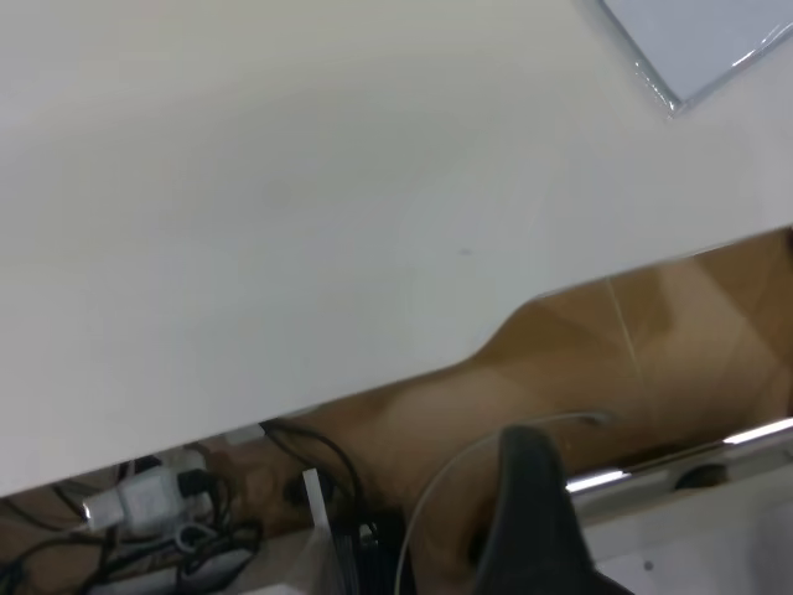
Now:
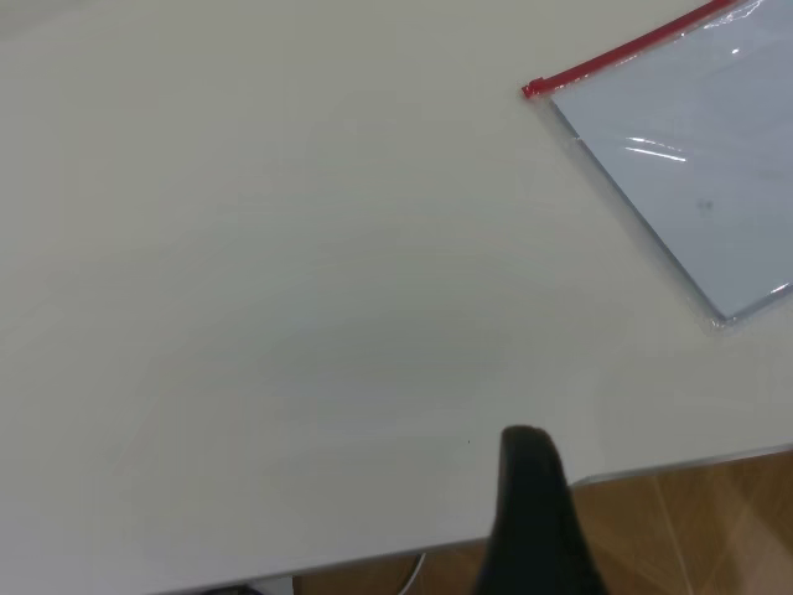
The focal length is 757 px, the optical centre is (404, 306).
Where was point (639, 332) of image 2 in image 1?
[589, 129]
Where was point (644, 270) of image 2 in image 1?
[594, 53]
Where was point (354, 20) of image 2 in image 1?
out of view
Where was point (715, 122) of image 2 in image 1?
out of view
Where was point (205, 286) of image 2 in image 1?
[85, 119]
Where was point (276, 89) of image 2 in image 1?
out of view
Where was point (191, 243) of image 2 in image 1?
[58, 65]
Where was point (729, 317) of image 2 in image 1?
[685, 101]
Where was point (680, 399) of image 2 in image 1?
[633, 201]
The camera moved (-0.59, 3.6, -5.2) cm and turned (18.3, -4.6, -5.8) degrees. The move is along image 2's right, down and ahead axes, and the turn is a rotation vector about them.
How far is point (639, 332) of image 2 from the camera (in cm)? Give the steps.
Same point in image 1: (589, 129)
Lens distortion: small
Without the rotation = (589, 129) rotated by (-18.3, 4.6, 5.8) degrees = (656, 395)
Disparity in y = 395 − 332 = 63 px
Pixels from centre = 395 − 306 = 89 px
Depth = (focal length × move down − pixels from centre × move ahead) ÷ disparity = (757 × 3.6 − 89 × (-5.2)) ÷ 63 = (2725.2 − (-462.8)) ÷ 63 = 3188 ÷ 63 = 50.6 cm
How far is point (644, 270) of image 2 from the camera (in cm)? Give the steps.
Same point in image 1: (594, 53)
Lens distortion: small
Without the rotation = (594, 53) rotated by (-18.3, 4.6, 5.8) degrees = (662, 323)
Disparity in y = 323 − 270 = 53 px
Pixels from centre = 323 − 306 = 17 px
Depth = (focal length × move down − pixels from centre × move ahead) ÷ disparity = (757 × 3.6 − 17 × (-5.2)) ÷ 53 = (2725.2 − (-88.4)) ÷ 53 = 2813.6 ÷ 53 = 53.1 cm
